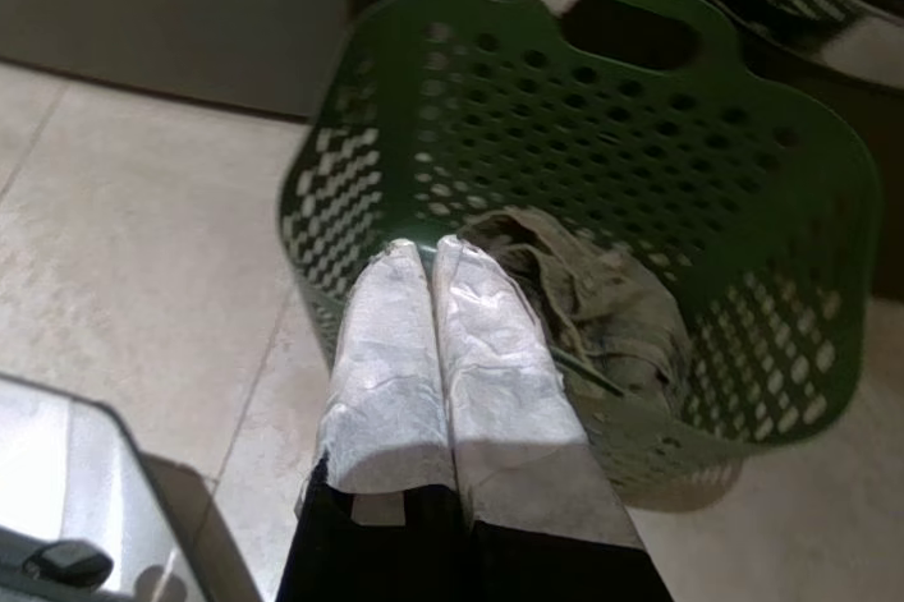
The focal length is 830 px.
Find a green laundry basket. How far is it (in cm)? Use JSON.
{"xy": [689, 164], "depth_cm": 67.5}
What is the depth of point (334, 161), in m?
0.631
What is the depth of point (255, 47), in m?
0.832
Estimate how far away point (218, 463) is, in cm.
77.9
